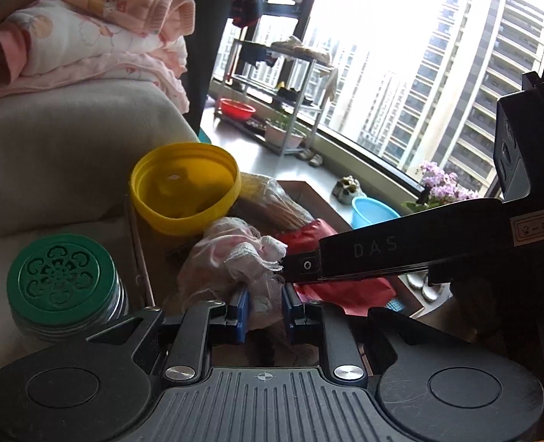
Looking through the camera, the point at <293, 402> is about 0.051 m away.
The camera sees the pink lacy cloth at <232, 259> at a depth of 0.135 m.
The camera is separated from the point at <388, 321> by 0.081 m.
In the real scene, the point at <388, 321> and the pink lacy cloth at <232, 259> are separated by 0.078 m, point to point.
